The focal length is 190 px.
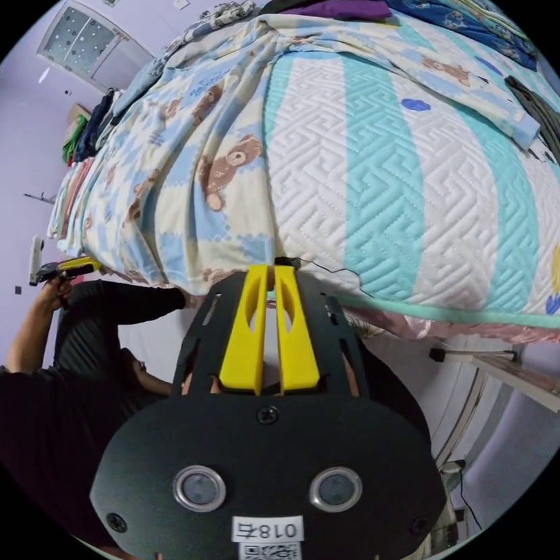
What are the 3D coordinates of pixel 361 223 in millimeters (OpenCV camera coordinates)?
(62, -42, 134)

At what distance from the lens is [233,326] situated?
0.078 meters

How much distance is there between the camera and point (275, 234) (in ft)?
0.536

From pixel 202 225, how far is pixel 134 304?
52.3 centimetres

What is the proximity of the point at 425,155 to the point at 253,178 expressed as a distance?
0.500ft

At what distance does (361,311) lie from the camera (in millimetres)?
193

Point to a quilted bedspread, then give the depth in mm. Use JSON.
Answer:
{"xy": [420, 194], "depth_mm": 113}

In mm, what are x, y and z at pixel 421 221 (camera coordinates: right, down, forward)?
(105, -41, 116)

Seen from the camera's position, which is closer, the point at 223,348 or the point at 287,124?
the point at 223,348

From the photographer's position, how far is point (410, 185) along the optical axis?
0.380 feet

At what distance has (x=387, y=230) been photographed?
12.7 centimetres

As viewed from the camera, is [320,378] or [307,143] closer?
[320,378]

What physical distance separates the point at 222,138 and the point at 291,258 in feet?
0.532

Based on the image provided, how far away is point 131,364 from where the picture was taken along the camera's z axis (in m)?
0.336

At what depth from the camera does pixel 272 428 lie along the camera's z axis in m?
0.044

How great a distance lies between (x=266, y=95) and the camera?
176 mm

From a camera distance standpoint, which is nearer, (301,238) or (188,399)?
(188,399)

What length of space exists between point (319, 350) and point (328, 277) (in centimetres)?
9.9
